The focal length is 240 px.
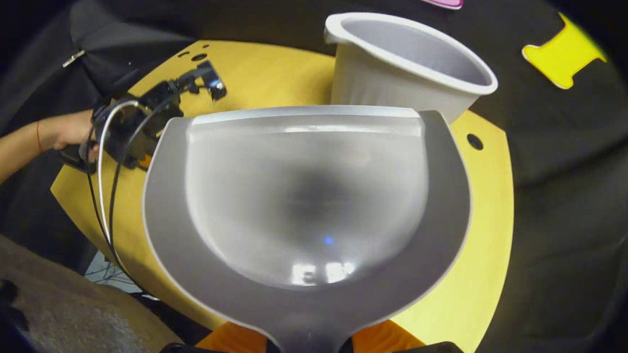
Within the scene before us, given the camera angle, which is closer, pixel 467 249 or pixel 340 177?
pixel 340 177

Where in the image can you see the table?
[485,235]

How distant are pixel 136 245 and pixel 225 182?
22.2cm

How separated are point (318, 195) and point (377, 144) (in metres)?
0.05

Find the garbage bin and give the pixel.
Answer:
[405, 66]

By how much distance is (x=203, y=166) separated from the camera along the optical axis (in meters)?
0.14

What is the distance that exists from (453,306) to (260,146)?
0.994 feet

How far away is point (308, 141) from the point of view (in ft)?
0.46

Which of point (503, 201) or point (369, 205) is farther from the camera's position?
point (503, 201)

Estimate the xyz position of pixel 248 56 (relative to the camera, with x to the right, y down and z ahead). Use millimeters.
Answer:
(-134, -294, 411)

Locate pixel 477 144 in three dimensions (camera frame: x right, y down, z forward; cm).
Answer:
(30.2, -7.6, 34.2)

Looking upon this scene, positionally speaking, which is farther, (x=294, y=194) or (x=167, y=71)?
(x=167, y=71)

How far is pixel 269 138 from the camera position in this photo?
0.461ft

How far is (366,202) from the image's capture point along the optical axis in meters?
0.13

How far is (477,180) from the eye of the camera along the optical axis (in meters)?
0.30

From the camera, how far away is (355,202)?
0.442 feet

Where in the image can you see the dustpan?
(306, 206)

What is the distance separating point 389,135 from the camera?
141 mm

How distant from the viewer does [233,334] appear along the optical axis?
0.244ft

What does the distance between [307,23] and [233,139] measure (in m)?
0.42
